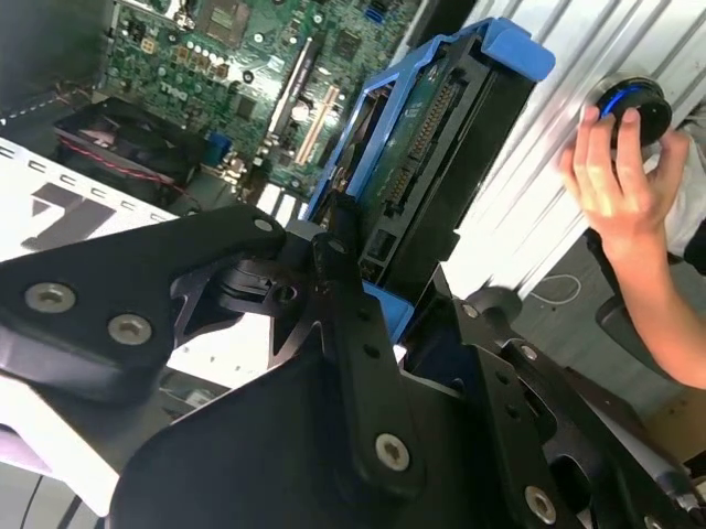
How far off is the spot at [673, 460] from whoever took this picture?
18.6 in.
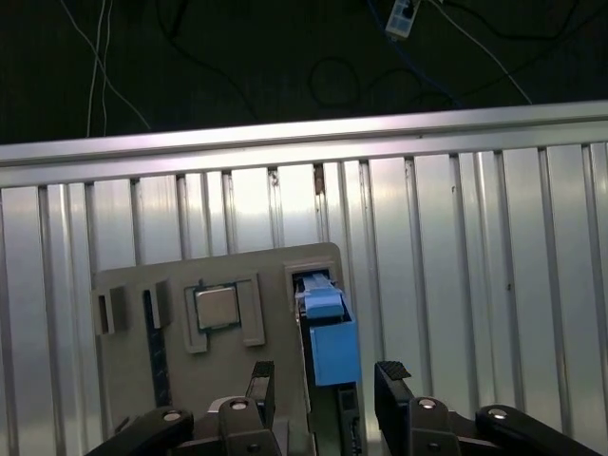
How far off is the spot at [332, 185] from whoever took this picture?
12.9 in.
